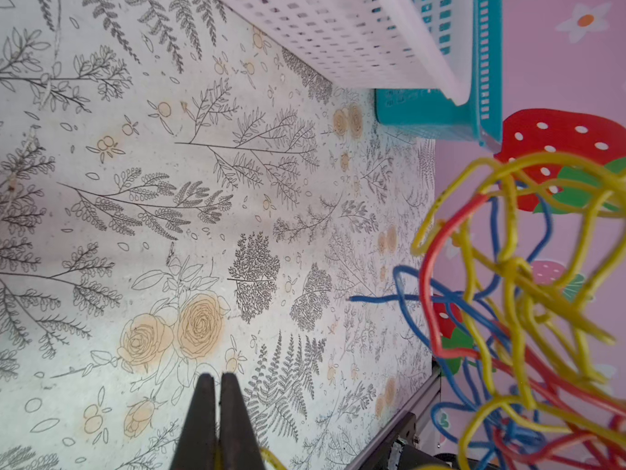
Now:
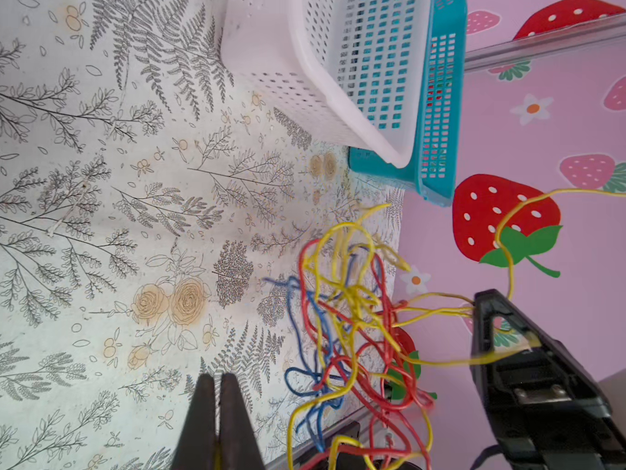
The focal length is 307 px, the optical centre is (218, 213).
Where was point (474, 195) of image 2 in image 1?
[519, 135]
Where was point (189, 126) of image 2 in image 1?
[170, 81]
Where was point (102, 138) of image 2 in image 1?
[32, 109]
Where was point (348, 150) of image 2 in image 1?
[374, 98]
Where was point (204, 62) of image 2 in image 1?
out of view
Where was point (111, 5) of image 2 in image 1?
out of view
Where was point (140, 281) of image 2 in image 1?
[127, 314]
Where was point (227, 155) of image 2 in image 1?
[228, 118]
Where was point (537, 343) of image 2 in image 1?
out of view
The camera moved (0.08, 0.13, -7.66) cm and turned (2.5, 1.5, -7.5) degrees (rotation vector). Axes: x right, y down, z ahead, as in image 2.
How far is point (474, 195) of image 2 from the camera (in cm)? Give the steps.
In image 1: (519, 135)
Lens distortion: small
With the camera's turn undone = (519, 135) rotated by (-2.5, -1.5, 7.5) degrees = (508, 189)
Disparity in x = 508 - 474 = 34 px
Pixels from centre = 508 - 218 = 290 px
Depth = (focal length * move right - pixels from centre * move ahead) / disparity = (307 * 0.08 - 290 * (-7.66)) / 34 = (24.56 - (-2221.4)) / 34 = 2245.96 / 34 = 66.1 cm
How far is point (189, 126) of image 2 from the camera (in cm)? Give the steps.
In image 1: (170, 81)
Lens distortion: small, but non-square pixels can throw off triangulation
Estimated depth ≈ 26.0 cm
